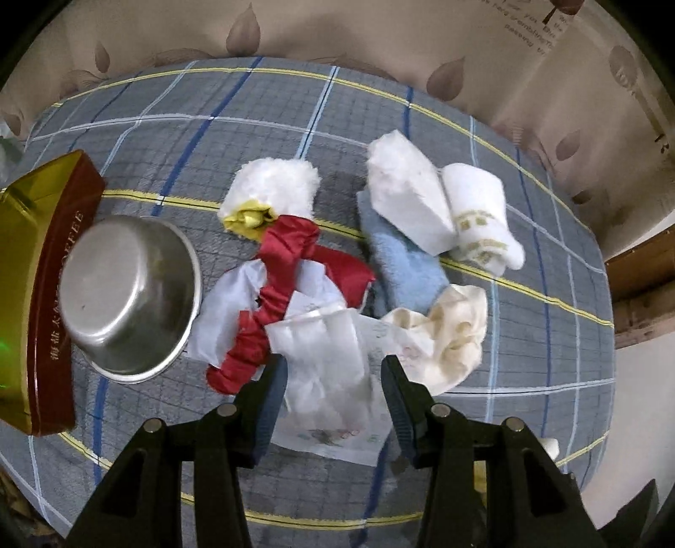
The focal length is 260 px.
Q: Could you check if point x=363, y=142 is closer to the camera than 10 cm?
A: No
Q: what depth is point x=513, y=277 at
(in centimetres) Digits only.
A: 23.2
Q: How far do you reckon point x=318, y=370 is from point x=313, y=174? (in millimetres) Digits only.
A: 129
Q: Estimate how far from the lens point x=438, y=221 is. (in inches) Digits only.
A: 5.8
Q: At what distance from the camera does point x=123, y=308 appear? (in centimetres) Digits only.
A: 11.1
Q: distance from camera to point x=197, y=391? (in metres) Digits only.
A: 0.143
